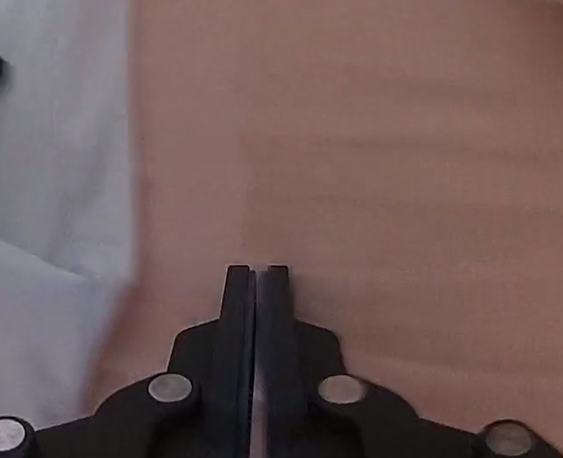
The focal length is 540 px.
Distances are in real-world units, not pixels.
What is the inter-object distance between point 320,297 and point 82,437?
0.077m

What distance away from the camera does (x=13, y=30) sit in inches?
7.35

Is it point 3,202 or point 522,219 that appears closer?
point 522,219

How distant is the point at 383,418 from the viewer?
7.6 centimetres

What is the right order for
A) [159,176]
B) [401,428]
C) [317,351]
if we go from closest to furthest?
[401,428] → [317,351] → [159,176]

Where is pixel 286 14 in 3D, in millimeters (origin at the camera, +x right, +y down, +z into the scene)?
(2, -67, 159)

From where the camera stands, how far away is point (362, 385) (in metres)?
0.083

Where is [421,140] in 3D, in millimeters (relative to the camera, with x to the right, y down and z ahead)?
(38, -23, 140)

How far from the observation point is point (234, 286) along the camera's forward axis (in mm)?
118

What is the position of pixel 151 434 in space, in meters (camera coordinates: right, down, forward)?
(-0.018, 0.030, 0.072)

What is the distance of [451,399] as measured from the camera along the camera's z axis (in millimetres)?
124

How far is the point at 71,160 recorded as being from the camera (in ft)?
0.539

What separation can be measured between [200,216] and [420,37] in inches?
3.26

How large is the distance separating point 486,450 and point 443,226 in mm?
75

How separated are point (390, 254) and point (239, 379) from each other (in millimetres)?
62

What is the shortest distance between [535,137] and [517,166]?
0.033 ft

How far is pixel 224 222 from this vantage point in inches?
5.82

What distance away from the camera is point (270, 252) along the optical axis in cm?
14.3

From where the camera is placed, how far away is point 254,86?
6.13 inches

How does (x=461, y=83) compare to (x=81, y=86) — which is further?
(x=81, y=86)

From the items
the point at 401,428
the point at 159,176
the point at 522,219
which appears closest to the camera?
the point at 401,428

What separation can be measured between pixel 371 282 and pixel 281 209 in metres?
0.031
